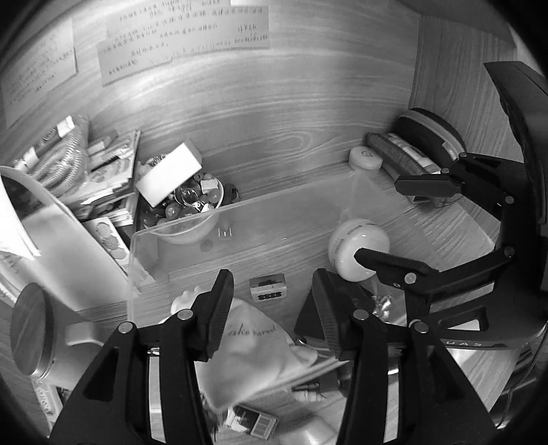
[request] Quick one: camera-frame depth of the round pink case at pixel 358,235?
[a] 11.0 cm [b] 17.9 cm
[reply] b
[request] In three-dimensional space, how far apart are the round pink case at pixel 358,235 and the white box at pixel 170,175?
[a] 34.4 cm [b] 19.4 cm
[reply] b
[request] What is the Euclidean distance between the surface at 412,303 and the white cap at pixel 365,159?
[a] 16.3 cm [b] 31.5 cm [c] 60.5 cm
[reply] b
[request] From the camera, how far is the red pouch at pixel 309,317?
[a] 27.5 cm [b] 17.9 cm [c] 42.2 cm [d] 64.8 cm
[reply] b
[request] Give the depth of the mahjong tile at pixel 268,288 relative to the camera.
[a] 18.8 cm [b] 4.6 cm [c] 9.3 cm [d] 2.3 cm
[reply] a
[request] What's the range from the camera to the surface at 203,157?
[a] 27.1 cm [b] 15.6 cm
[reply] a
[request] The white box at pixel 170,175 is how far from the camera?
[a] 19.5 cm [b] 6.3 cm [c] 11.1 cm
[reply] a
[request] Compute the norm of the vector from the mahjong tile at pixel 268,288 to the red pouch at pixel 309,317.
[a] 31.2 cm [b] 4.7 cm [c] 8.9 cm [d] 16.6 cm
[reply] b
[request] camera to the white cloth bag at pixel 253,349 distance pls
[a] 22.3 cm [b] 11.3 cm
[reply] b
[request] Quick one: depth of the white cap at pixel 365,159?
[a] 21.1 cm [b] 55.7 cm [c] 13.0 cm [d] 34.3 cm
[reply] d
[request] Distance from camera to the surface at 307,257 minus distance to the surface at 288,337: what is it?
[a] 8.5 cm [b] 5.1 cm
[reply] a
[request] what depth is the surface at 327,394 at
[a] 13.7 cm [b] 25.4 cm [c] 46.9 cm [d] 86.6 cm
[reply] a
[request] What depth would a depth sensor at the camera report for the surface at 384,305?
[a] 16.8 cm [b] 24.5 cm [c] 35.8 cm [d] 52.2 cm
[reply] a
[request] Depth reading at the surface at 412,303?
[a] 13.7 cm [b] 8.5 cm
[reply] b
